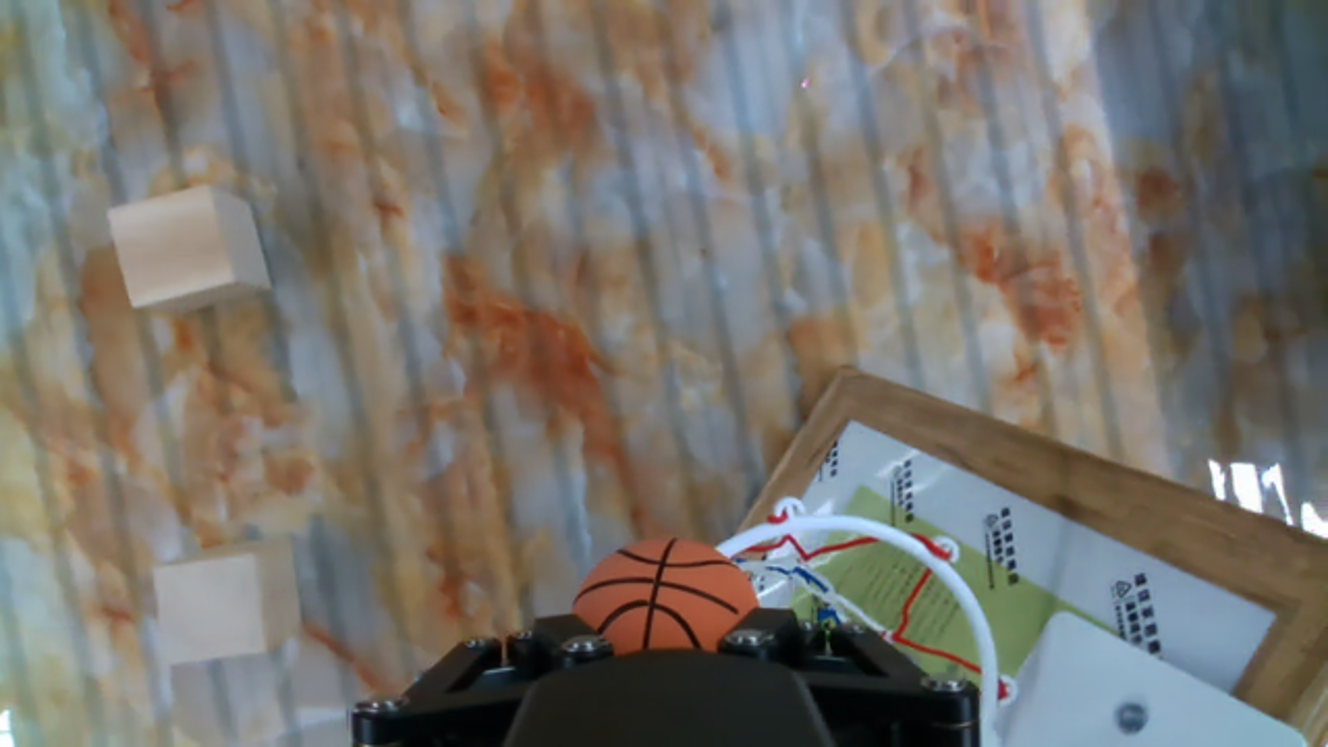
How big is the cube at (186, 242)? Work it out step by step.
Real size ≈ 6.5 cm
Edge pixels: (174, 194), (202, 305)
Size in the image = √((202 - 174)² + (305 - 194)²) = 114 px
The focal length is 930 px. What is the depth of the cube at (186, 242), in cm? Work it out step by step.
Depth = focal length × real size / size in the image = 930 × 6.5 / 114 = 53.0 cm
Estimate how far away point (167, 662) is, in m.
0.605
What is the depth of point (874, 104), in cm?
61.5
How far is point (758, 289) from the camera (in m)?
0.615
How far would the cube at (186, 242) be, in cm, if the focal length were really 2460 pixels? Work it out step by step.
Depth = focal length × real size / size in the image = 2460 × 6.5 / 114 = 140.3 cm
